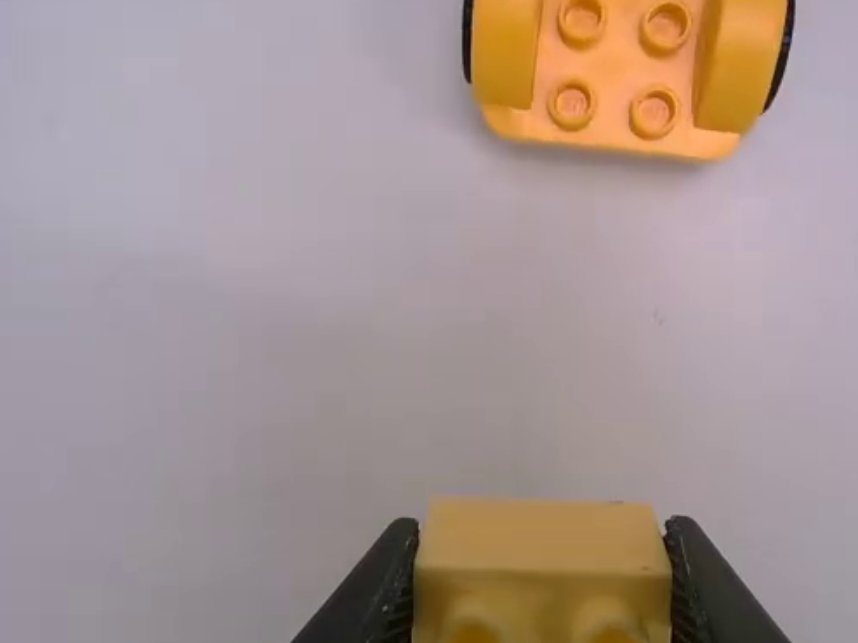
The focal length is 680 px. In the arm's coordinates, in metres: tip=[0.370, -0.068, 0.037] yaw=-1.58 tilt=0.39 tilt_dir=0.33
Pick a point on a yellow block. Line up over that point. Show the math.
Yellow block: at (542, 607)
Spot straight below the gripper: (530, 560)
Offset right in the picture ~ 0.003 m
Offset up in the picture ~ -0.001 m
Picture right, in the arm's axes = (cos(yaw), sin(yaw)) = (cos(-1.58), sin(-1.58)) = (-0.009, -1.000)
Picture up, in the arm's axes = (-sin(yaw), cos(yaw)) = (1.000, -0.009)
Move = offset right * picture right + offset up * picture up = 0.003 * (-0.009, -1.000) + (-0.001) * (1.000, -0.009) = (-0.001, -0.003) m
Target = tip + move = (0.370, -0.068) + (-0.001, -0.003) = (0.369, -0.071) m
Length of the move = sqrt((-0.001)**2 + (-0.003)**2) = 0.003 m
Lined up already (within 0.02 m)? 0.003 < 0.02, so yes
